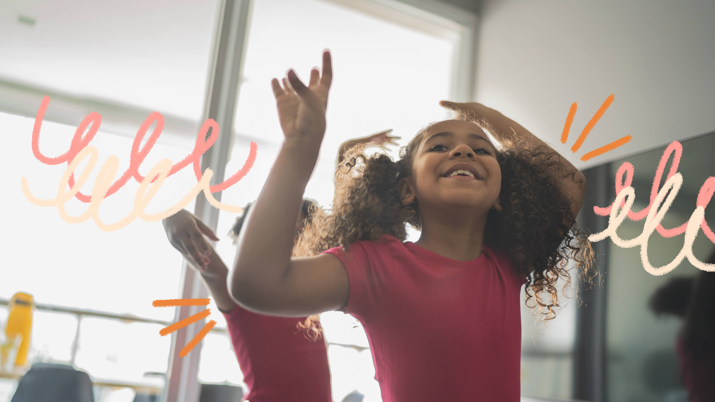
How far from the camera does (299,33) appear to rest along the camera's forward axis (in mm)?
2559

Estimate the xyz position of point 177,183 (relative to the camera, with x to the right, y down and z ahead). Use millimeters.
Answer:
(-697, -68, 2164)

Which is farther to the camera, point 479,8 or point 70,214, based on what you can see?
point 479,8

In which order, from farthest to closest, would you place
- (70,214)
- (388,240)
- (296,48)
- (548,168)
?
(296,48)
(70,214)
(548,168)
(388,240)

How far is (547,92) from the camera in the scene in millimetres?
2238

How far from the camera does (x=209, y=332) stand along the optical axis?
2.29m

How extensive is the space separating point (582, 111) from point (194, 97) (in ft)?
5.01

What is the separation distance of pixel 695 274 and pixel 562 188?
0.71 metres

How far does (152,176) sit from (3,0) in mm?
844

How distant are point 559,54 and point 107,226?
6.09ft

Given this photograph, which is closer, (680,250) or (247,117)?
(680,250)

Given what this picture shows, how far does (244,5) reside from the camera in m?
2.44

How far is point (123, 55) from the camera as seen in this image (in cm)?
222

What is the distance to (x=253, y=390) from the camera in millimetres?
1266

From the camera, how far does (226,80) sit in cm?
237

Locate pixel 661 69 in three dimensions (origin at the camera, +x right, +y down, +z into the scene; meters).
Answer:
(0.94, -0.41, 1.74)

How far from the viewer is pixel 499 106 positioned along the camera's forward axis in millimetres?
2539

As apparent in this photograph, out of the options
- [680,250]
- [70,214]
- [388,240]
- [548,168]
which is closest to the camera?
[388,240]

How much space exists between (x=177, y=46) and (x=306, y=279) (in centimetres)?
197

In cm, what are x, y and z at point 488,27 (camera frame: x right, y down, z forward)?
(65, -86, 279)

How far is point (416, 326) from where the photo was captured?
699mm

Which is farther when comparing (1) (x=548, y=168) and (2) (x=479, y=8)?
(2) (x=479, y=8)

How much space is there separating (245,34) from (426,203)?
1841mm
